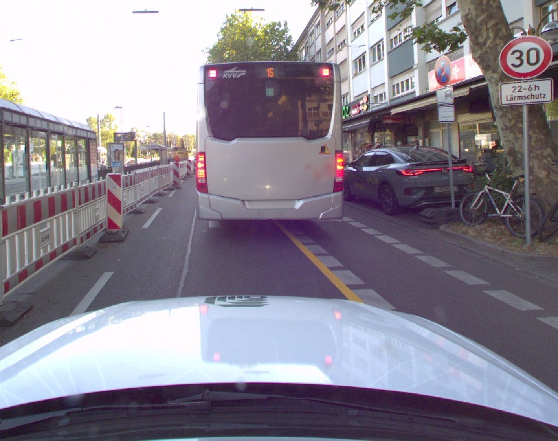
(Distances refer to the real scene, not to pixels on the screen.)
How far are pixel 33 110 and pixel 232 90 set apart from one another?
290 inches

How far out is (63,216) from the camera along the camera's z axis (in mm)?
5064

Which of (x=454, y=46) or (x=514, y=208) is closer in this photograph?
(x=514, y=208)

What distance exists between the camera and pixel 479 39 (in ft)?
20.3

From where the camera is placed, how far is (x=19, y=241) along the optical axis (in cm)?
384

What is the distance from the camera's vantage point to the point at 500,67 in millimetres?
5670

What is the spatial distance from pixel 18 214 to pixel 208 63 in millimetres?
3726

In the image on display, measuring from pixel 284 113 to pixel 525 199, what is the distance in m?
3.90

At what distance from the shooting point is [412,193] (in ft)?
28.9

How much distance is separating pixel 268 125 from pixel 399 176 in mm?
3949

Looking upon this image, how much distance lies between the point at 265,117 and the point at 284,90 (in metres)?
0.55

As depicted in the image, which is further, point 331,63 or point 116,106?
point 116,106

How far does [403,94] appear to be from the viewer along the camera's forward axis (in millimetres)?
21488

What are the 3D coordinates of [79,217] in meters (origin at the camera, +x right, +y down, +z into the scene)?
(-3.12, -0.02, 5.67)

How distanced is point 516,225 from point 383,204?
10.9 feet

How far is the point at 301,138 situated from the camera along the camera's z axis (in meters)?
6.34

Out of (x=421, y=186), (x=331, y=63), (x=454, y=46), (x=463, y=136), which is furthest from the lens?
(x=463, y=136)

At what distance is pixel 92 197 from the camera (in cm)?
672

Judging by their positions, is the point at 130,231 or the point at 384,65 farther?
the point at 384,65

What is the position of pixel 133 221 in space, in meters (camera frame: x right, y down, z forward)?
(-3.18, 0.02, 8.06)

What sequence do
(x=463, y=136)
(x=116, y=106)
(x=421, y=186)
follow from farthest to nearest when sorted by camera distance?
(x=116, y=106) → (x=463, y=136) → (x=421, y=186)

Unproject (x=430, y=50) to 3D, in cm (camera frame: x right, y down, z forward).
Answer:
(284, -321, 723)

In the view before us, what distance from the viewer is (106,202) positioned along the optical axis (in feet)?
23.0
